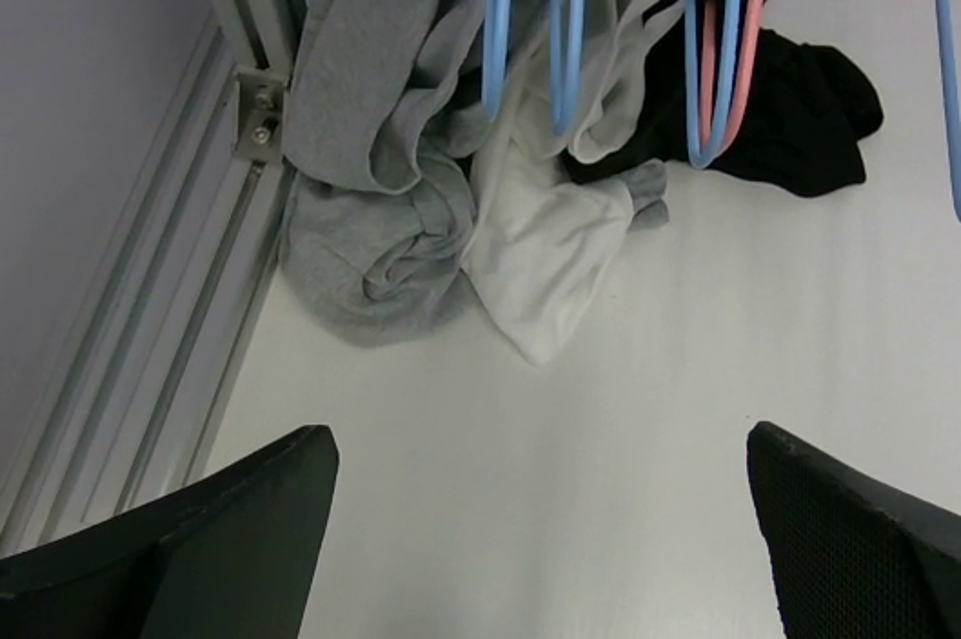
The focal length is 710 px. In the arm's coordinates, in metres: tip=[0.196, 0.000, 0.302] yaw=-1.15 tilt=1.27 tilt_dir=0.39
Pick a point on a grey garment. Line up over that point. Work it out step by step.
Grey garment: at (369, 258)
Going straight down, the gripper lands at: (481, 573)
Error right in the image ≈ -0.076 m
Error up in the image ≈ 0.176 m
Image right, in the arm's axes = (cos(yaw), sin(yaw)) = (cos(-1.15), sin(-1.15)) = (0.408, -0.913)
Image up, in the arm's axes = (-sin(yaw), cos(yaw)) = (0.913, 0.408)
Move = error right × image right + error up × image up = -0.076 × (0.408, -0.913) + 0.176 × (0.913, 0.408) = (0.130, 0.141) m
Goal = tip + move = (0.196, 0.000) + (0.130, 0.141) = (0.326, 0.141) m
Distance to move = √(0.130² + 0.141²) = 0.192 m
Lined up already (within 0.02 m)? 0.192 ≥ 0.02, so no
